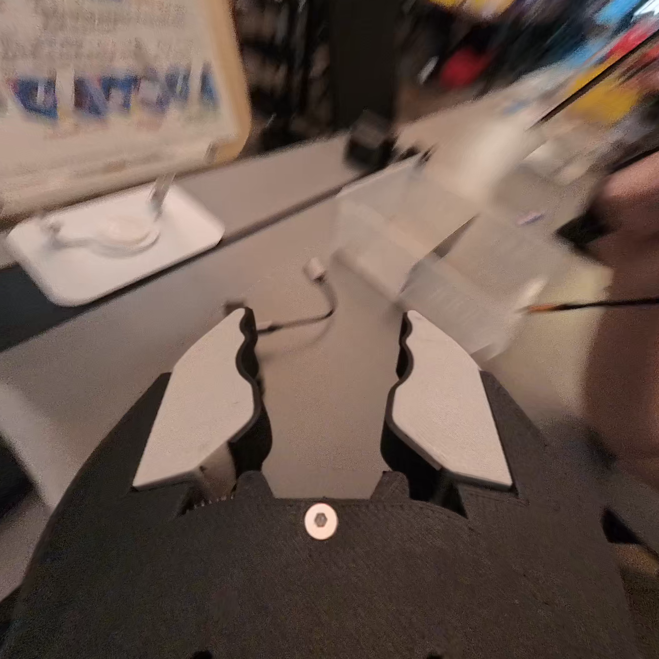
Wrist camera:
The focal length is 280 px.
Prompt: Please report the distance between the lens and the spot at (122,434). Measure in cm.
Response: Somewhere near 6.9 cm.

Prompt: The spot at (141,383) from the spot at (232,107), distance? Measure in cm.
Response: Roughly 32.6 cm.

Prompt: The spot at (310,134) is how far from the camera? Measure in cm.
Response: 220.8 cm from the camera.

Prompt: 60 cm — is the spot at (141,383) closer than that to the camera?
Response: Yes

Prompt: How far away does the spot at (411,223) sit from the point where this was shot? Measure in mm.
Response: The camera is 543 mm from the spot at (411,223).

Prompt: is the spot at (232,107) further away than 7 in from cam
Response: Yes

